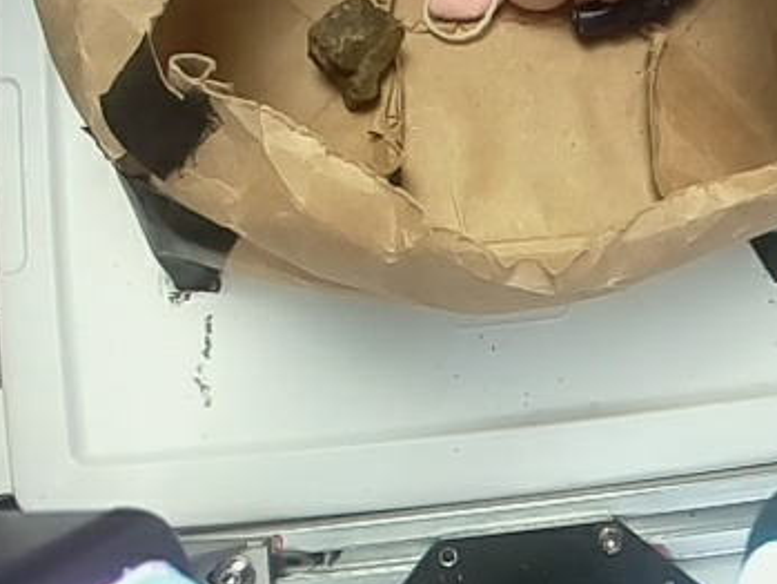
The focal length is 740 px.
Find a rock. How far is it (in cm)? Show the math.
Location: (357, 39)
Endpoints: (331, 8), (382, 76)
Apparent size = √((382 - 331)² + (76 - 8)²) = 85 px
Real size ≈ 3.2 cm
Depth = focal length × real size / apparent size = 740 × 3.2 / 85 = 27.9 cm
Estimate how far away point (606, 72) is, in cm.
29.8
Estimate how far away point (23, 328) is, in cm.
29.2
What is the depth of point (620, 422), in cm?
28.3
